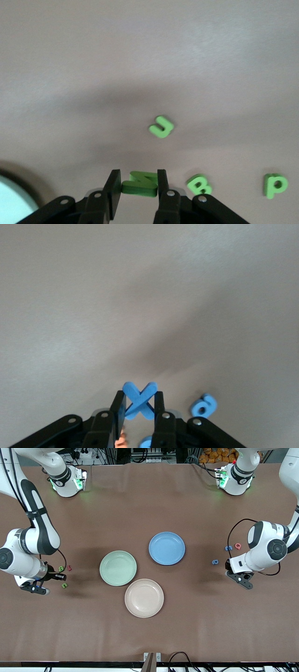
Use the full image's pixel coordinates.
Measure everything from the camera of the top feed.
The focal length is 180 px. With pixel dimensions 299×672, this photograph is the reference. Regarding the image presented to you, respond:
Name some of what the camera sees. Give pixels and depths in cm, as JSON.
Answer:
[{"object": "green letter", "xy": [139, 183], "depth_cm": 15.1}]

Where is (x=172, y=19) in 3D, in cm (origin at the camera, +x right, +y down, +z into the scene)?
(2.5, -10.6, 20.5)

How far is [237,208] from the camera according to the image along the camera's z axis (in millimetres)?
248

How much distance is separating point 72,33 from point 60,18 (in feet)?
0.069

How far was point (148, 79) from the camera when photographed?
0.220 meters

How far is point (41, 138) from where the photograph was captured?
0.247 metres

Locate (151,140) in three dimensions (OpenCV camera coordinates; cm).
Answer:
(0.2, 3.6, 23.6)

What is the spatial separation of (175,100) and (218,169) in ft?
0.354

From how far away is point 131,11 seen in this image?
206 millimetres

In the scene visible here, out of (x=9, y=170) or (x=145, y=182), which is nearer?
(x=145, y=182)

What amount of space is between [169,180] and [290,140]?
16.0 cm

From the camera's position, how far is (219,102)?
0.220m

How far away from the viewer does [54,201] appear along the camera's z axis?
108mm

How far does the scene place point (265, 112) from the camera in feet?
0.716

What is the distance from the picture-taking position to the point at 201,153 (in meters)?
0.235

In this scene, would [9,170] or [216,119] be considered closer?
[216,119]

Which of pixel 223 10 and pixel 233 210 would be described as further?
pixel 233 210

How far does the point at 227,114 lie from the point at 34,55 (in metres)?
0.252
